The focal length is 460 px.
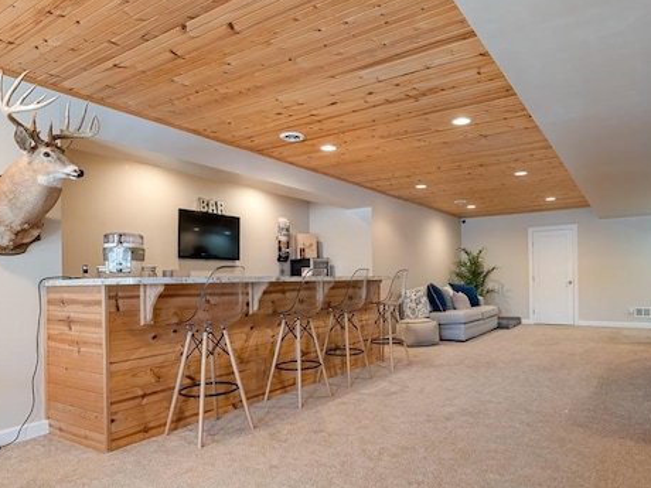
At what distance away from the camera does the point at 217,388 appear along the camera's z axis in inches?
135

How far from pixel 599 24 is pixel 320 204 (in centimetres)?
511

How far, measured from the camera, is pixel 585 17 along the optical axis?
1.86m

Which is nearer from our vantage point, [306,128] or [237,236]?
[306,128]

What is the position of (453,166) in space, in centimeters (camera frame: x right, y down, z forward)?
(146, -88, 512)

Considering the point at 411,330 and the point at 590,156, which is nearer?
the point at 590,156

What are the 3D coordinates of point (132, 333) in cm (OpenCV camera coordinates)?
(-116, 55, 295)

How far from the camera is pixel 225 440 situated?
9.25 feet

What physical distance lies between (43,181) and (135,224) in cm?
173

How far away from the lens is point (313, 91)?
318 cm

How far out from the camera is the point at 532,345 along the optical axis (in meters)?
5.98

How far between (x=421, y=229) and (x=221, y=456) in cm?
598

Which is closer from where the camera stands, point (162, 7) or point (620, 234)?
point (162, 7)

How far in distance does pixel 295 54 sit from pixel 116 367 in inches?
82.6

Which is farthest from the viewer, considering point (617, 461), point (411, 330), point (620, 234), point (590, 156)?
point (620, 234)

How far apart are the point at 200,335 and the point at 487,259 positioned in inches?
283

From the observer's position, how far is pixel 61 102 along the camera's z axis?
11.0 feet

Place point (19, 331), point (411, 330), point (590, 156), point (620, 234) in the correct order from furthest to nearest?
point (620, 234), point (411, 330), point (590, 156), point (19, 331)

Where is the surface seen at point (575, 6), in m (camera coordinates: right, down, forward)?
(1.02, -0.97, 1.79)

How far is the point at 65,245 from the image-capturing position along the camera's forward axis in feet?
13.4

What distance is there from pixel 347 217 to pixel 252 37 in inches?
172

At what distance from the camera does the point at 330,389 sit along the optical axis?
3.91 metres

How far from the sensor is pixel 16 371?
121 inches
